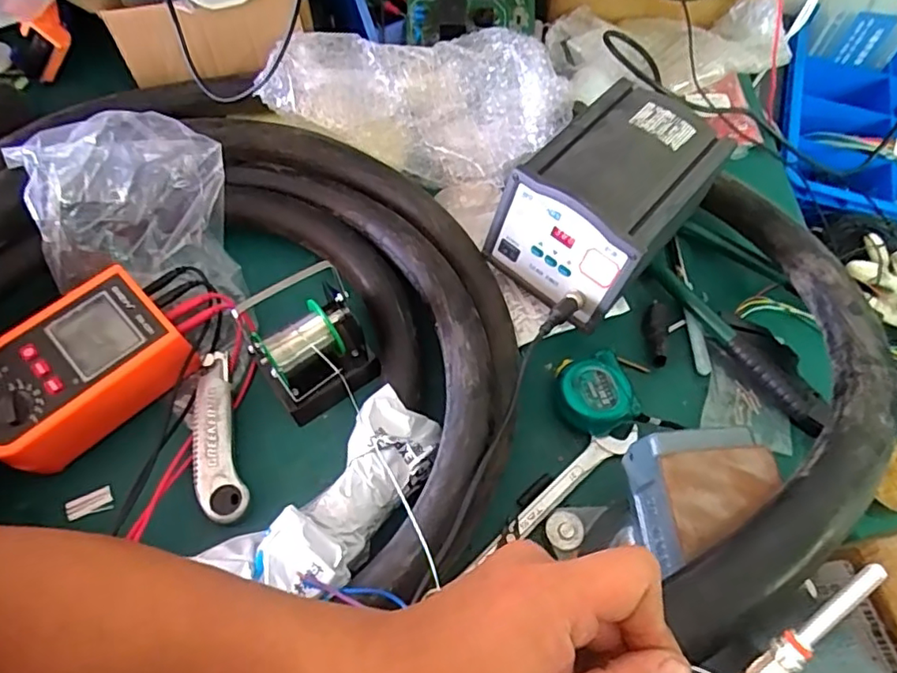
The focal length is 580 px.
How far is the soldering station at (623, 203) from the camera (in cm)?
51.8
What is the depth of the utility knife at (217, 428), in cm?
48.2
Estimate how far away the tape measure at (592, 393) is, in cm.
50.5
